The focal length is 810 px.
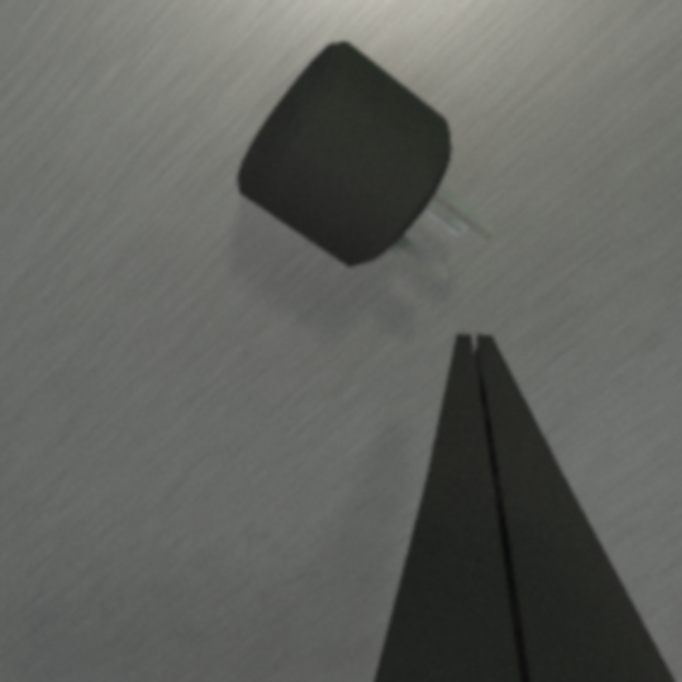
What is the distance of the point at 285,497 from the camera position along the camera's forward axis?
0.223 m

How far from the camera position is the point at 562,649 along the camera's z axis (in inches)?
3.03

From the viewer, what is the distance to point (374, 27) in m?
0.150

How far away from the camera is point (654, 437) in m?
0.208

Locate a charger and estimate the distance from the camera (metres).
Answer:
(355,165), 0.130 metres

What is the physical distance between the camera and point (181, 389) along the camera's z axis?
0.667 ft

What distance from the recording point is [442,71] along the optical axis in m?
0.154

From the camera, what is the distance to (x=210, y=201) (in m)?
0.173

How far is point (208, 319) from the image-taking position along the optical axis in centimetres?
19.1
